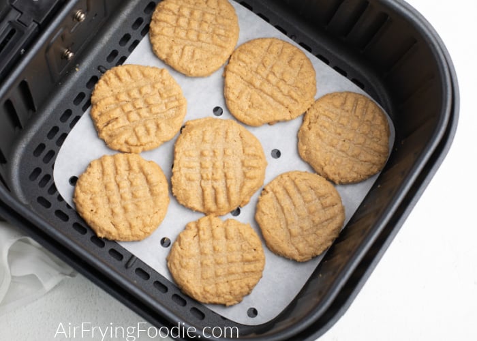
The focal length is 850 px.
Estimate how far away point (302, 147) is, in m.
0.553
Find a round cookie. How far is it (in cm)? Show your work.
Position in the image: (217, 166)
Opposite edges: (199, 211), (233, 121)
Span in pixels = sqrt((233 - 199)^2 + (211 - 121)^2) = 96 px
True span ≈ 6.1 cm
Depth = focal length * true span / span in pixels = 850 * 6.1 / 96 = 54.0 cm
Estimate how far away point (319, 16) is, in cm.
57.1
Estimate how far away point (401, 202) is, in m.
0.503
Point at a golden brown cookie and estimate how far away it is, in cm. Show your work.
Position in the image: (217, 260)
Opposite edges: (167, 260), (264, 261)
Span in pixels = sqrt((264 - 167)^2 + (261 - 260)^2) = 97 px
True span ≈ 6.0 cm
Depth = focal length * true span / span in pixels = 850 * 6.0 / 97 = 52.6 cm
